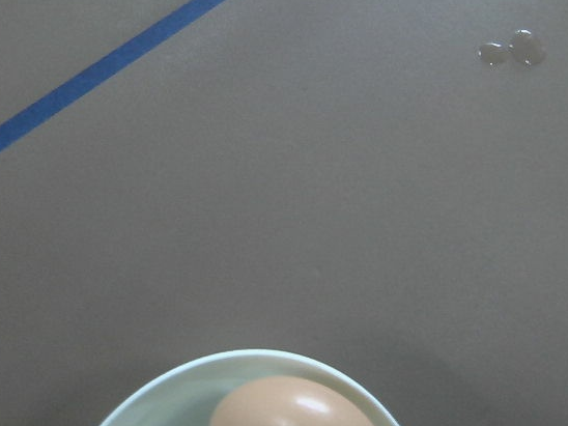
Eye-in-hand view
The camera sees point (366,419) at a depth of 159 mm.
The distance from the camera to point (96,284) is 192 mm.
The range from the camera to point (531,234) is 241 mm.
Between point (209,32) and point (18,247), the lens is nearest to point (18,247).
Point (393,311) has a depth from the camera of 215 mm.
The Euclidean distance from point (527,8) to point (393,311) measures 199 mm.
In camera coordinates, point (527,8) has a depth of 283 mm.
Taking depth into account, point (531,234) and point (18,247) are 233 mm apart.
